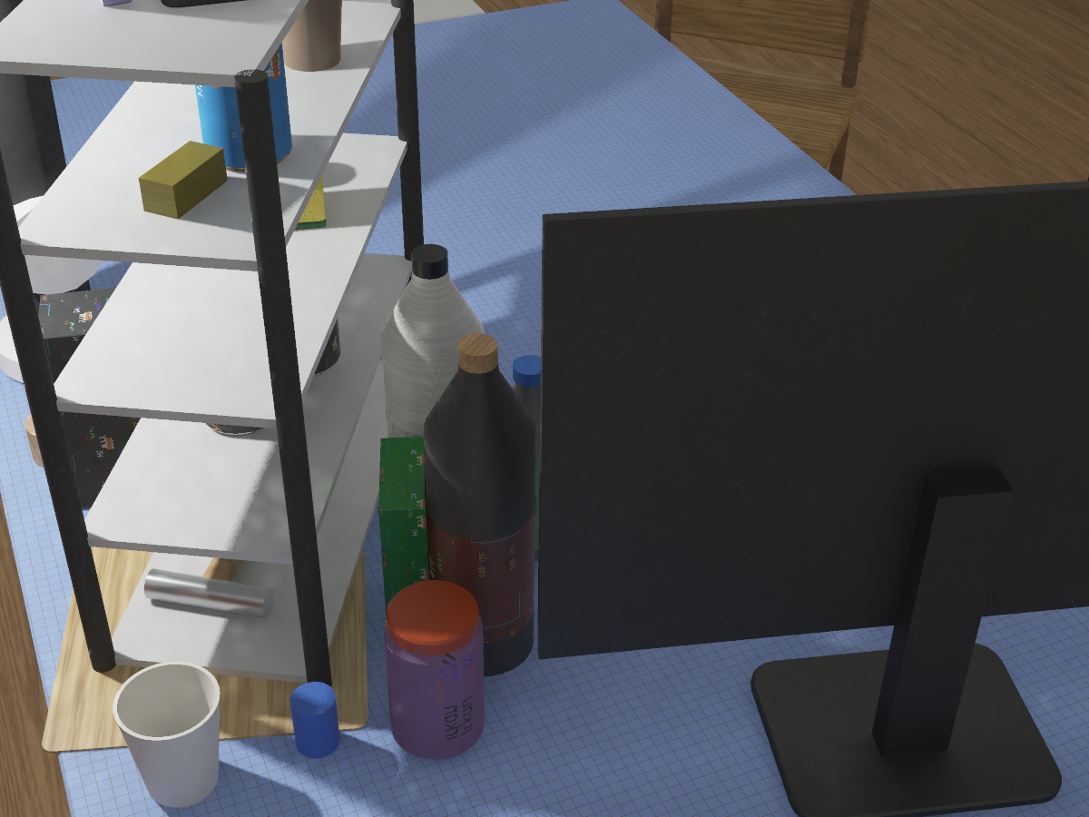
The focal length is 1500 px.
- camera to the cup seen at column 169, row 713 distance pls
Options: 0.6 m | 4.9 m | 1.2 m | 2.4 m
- 1.2 m
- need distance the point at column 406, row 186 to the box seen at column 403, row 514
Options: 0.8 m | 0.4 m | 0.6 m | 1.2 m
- 0.4 m
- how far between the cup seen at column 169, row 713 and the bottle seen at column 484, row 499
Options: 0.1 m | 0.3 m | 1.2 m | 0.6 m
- 0.3 m
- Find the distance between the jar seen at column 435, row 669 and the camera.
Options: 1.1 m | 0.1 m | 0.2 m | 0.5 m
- 1.1 m
